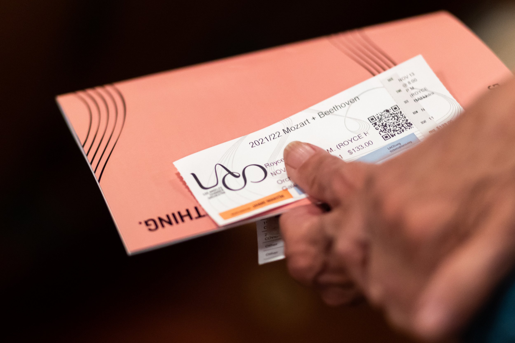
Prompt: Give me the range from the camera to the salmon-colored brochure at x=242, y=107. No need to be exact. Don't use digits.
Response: Twelve inches.

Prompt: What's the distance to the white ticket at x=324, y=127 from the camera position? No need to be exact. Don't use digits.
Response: Eleven inches.

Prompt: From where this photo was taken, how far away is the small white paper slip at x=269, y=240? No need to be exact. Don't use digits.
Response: Eleven inches.

